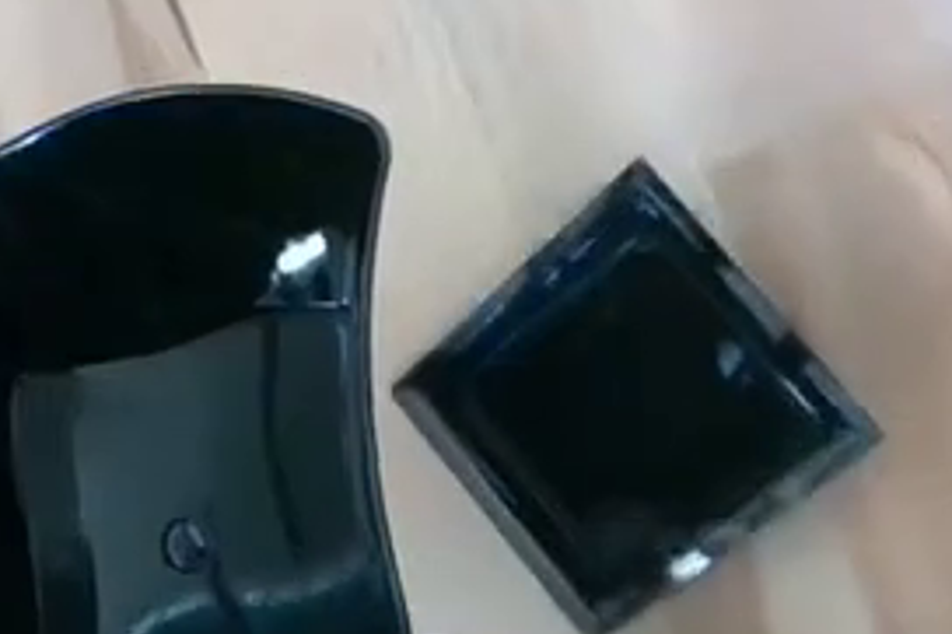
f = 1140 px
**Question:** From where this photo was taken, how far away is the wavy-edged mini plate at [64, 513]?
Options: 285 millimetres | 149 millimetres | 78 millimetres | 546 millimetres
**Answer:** 149 millimetres

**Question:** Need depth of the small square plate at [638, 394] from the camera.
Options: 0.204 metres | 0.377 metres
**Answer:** 0.204 metres

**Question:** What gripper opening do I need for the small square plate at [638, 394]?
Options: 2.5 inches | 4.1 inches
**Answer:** 2.5 inches

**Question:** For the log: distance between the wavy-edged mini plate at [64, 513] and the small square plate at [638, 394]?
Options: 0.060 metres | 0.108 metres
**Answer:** 0.108 metres

